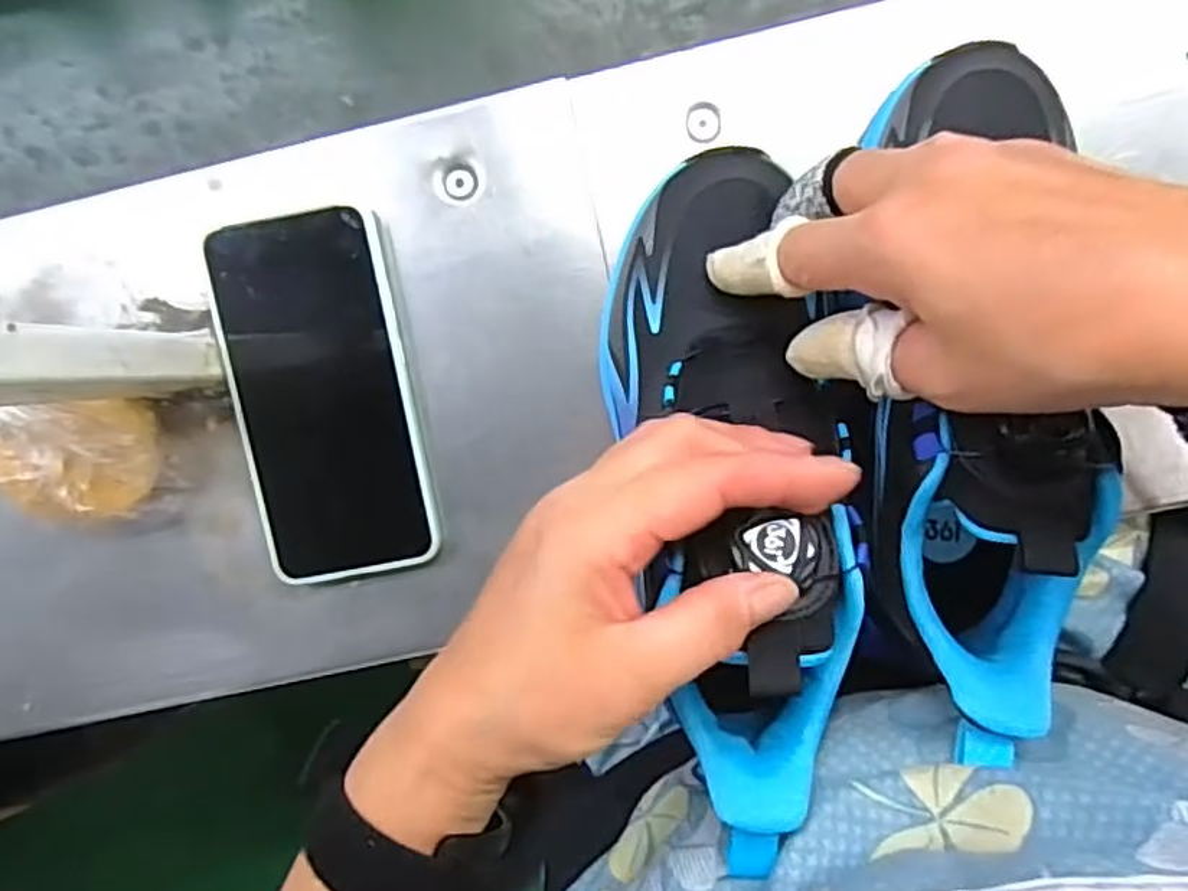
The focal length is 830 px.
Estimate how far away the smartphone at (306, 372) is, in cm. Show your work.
Edge pixels: (283, 217), (355, 577)
Physical size across the view ≈ 16.4 cm
Size in pixels = √((355 − 283)² + (577 − 217)²) = 367 px
Distance = focal length × physical size ÷ size in pixels = 830 × 16.4 ÷ 367 = 37.1 cm
